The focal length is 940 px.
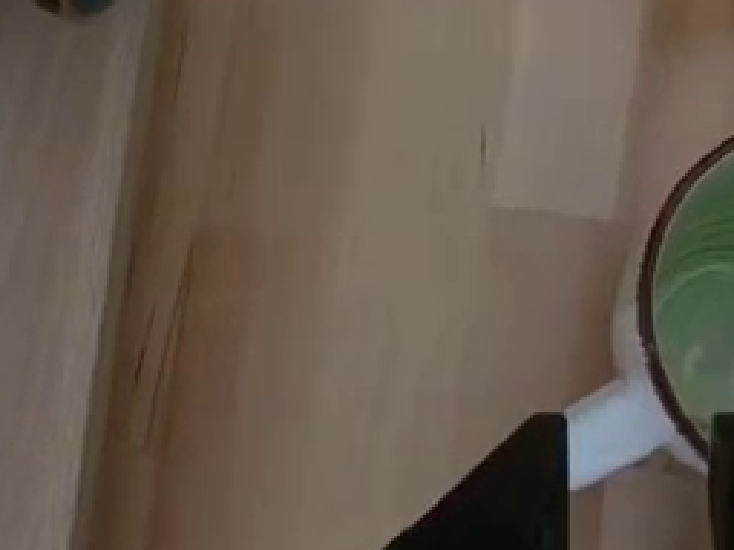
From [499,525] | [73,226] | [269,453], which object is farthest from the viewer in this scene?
[269,453]

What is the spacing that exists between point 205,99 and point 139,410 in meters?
0.100

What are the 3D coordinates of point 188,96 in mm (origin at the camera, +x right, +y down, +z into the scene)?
(-55, -57, 318)

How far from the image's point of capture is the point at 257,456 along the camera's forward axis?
11.79 inches

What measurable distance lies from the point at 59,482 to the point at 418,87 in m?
0.157

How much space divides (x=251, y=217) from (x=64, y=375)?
7.7 centimetres

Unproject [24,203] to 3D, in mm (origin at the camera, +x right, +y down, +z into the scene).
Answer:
(-89, -19, 272)

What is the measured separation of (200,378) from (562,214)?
0.125 m

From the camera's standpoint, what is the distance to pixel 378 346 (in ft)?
0.984

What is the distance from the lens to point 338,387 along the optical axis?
0.983 ft

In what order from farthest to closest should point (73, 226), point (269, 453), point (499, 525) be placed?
point (269, 453) → point (73, 226) → point (499, 525)

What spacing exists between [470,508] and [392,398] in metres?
0.219

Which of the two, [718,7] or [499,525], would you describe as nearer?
[499,525]

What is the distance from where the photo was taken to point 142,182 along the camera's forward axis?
31.6cm

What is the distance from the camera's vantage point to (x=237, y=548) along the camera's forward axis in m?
0.296

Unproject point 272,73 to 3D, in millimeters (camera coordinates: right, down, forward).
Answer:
(-29, -65, 317)

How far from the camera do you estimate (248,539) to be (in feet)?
0.972

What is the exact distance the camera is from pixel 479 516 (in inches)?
3.01

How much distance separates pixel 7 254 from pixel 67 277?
0.017 m

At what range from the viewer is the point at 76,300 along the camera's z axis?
0.266m

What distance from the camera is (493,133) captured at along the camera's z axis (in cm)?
30.6

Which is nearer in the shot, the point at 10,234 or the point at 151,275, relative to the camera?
the point at 10,234
